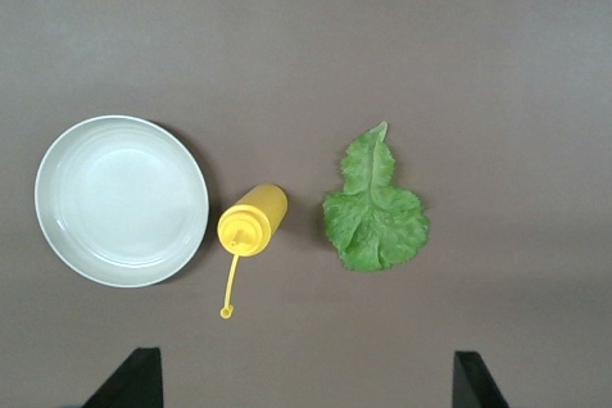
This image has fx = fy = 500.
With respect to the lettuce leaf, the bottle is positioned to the left in the frame.
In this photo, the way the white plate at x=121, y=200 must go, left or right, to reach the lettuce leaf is right.
